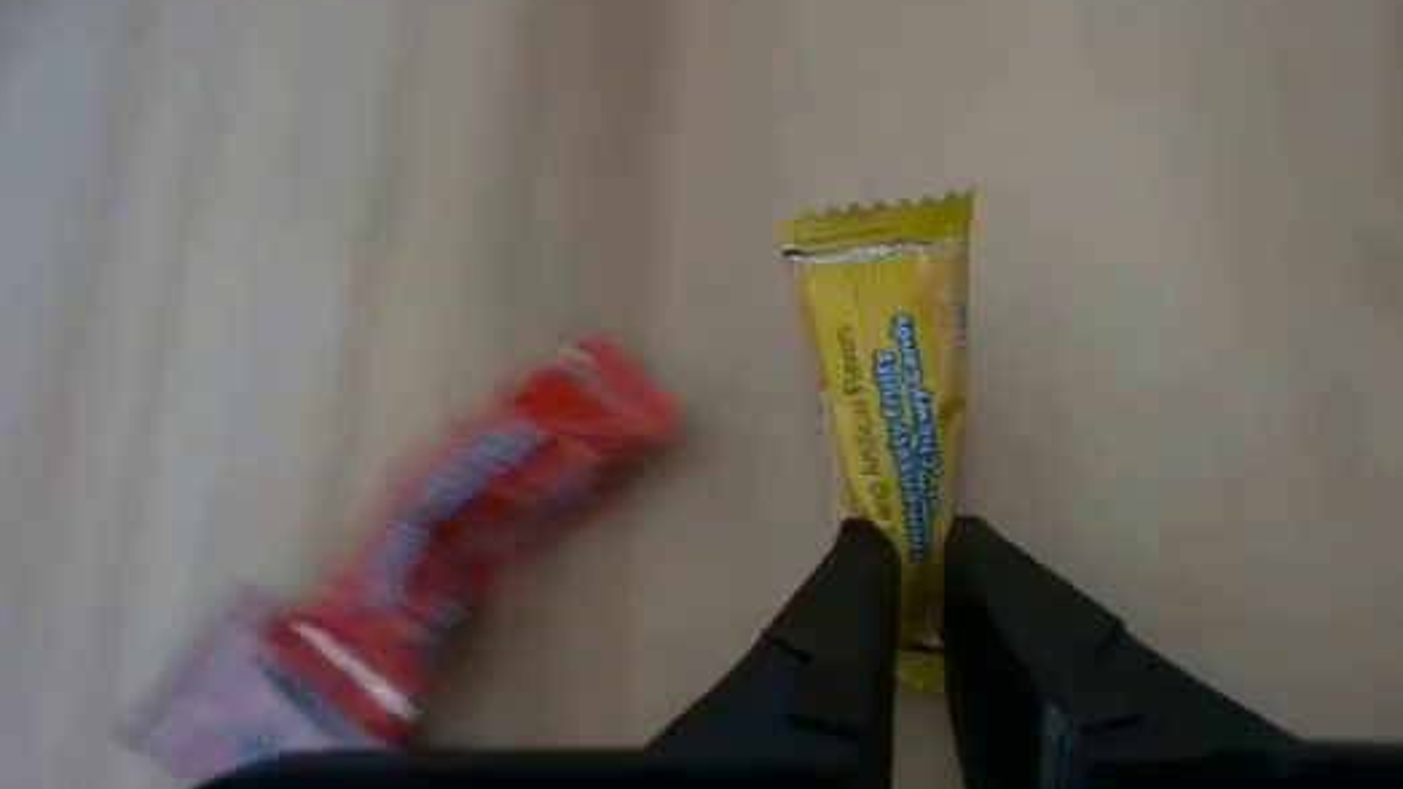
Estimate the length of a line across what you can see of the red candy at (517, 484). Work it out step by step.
Physical size ~ 5.8 cm
Endpoints: (314, 702), (632, 363)
Size in pixels = sqrt((632 - 314)**2 + (702 - 363)**2) = 465 px
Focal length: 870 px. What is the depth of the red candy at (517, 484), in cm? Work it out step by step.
Depth = focal length * physical size / size in pixels = 870 * 5.8 / 465 = 10.9 cm
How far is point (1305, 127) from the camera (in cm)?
11.3
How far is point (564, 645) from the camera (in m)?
0.112
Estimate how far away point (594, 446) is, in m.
0.111
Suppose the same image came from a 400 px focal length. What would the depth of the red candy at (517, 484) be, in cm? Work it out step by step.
Depth = focal length * physical size / size in pixels = 400 * 5.8 / 465 = 5.0 cm
